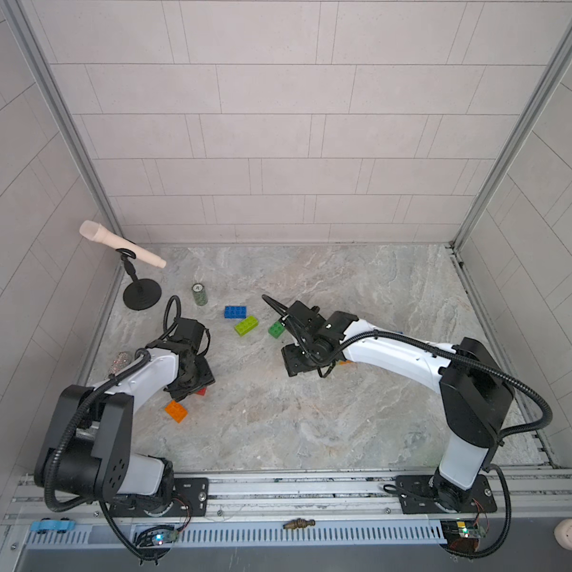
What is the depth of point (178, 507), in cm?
71.5
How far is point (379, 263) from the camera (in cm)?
117.1
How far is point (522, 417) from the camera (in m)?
0.85
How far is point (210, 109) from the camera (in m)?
0.90
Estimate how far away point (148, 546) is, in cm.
67.4
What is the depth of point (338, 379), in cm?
90.6
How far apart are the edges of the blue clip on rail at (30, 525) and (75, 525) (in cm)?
8.0
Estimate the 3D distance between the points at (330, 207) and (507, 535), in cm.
89.7
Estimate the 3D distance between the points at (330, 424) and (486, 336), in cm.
52.6
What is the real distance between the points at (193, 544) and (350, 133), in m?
1.01
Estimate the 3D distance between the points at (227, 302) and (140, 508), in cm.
54.5
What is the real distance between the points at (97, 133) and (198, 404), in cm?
75.1
